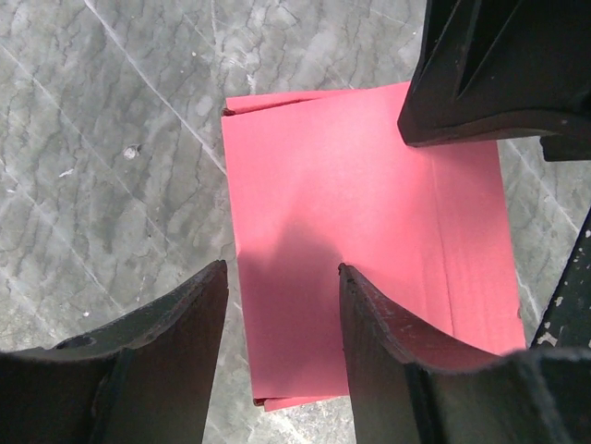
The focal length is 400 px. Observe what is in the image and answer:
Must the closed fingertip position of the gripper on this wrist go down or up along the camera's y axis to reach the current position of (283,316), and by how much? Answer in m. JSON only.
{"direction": "down", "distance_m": 0.019}

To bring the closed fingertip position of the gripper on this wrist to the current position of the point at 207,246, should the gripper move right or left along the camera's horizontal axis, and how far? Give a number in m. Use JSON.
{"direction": "left", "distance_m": 0.037}

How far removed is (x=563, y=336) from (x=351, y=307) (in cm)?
16.4

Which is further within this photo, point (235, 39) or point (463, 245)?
point (235, 39)

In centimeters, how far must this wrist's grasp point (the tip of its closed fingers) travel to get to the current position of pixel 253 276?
1.7

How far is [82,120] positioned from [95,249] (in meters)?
0.059

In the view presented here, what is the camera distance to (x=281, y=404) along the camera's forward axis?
6.46 inches

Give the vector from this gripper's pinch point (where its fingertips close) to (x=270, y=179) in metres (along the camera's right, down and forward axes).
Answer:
(-0.005, -0.035, 0.011)

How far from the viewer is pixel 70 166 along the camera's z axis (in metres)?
0.181

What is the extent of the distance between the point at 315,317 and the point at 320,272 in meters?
0.018

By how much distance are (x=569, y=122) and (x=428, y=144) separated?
0.230 feet

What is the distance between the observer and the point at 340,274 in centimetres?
14.5

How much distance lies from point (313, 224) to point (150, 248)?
0.260 ft

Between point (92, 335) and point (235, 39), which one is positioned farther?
point (235, 39)

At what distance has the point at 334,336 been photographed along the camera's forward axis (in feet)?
0.507

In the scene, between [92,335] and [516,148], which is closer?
[92,335]

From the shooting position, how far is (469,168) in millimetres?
146

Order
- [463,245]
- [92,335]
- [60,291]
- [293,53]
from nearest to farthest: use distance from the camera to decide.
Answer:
1. [92,335]
2. [463,245]
3. [60,291]
4. [293,53]

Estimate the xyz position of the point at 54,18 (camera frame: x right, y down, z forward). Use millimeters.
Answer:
(-111, -93, 183)

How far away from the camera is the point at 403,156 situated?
0.150 m

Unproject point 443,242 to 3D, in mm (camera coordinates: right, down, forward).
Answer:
(55, 8, 147)

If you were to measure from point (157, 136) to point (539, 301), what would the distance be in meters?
0.212

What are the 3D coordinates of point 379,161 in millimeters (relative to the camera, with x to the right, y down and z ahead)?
(32, -23, 152)

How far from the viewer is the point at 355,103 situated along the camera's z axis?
0.154 metres

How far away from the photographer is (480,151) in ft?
0.476

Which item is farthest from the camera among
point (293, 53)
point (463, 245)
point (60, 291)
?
point (293, 53)

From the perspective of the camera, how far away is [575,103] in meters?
0.067
